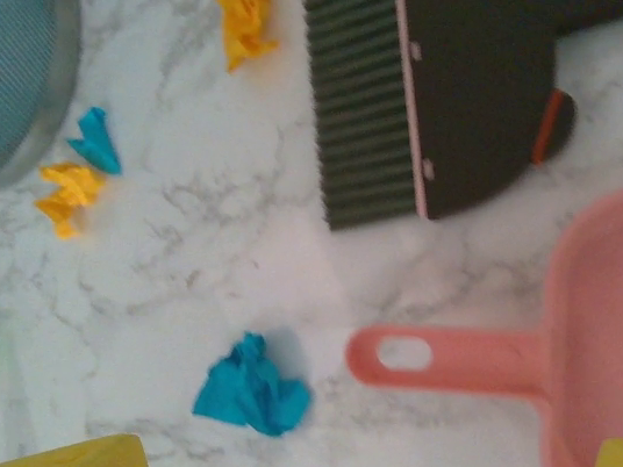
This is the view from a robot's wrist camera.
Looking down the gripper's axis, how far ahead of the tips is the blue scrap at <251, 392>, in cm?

~12.6 cm

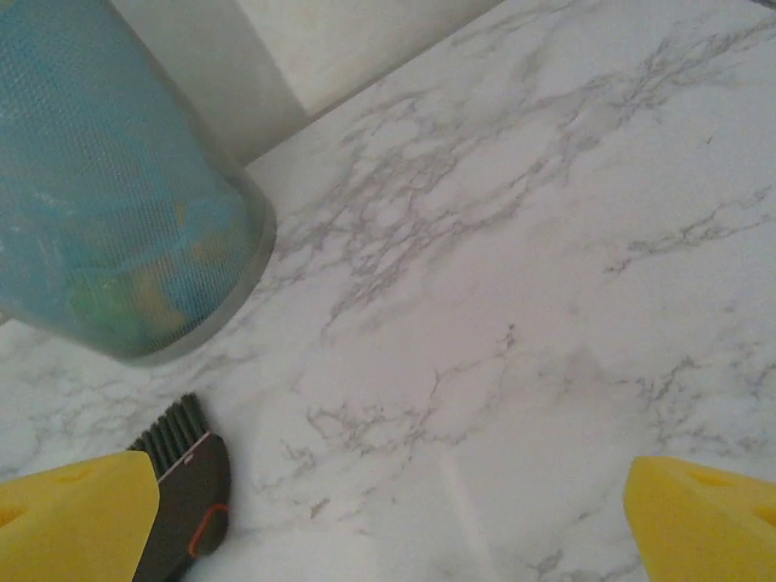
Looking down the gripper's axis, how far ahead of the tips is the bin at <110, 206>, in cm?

~21.6 cm

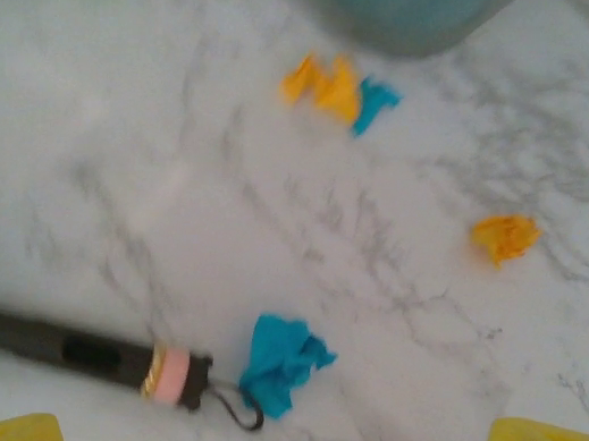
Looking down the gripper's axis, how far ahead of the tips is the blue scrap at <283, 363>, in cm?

~13.3 cm

